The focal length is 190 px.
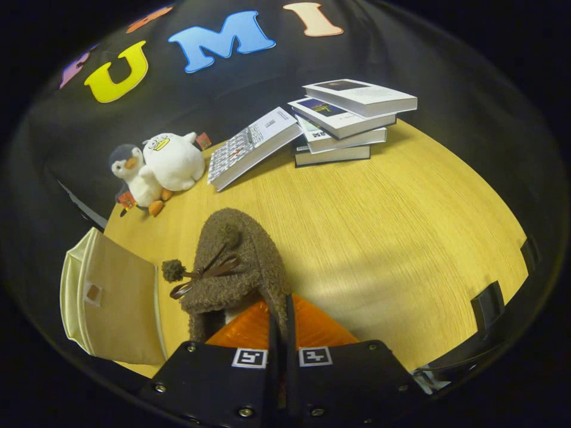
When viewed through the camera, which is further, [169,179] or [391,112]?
[169,179]

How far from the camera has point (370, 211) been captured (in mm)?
294

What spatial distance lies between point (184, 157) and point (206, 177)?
0.289ft

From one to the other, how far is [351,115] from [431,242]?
0.292m

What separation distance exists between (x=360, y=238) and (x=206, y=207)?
0.318 meters

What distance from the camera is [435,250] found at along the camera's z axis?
216mm

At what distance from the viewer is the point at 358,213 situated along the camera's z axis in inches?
11.78

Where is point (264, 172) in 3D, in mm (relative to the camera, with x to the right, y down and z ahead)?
(-46, -107, 421)

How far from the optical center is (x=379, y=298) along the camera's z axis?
205 mm

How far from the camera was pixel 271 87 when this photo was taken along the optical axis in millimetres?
585

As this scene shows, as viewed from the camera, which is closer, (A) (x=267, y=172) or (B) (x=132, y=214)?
(A) (x=267, y=172)

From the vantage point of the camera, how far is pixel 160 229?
40.2 cm

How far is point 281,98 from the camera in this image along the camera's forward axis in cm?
63.4

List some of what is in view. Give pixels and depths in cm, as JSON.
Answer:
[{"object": "wooden table", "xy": [401, 238], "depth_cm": 24.8}]

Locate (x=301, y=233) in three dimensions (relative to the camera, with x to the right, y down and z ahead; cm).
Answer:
(2.5, 3.6, 30.4)

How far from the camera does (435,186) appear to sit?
28.2 centimetres

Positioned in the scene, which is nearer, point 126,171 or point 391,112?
point 391,112

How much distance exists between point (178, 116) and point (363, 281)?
31.97 inches
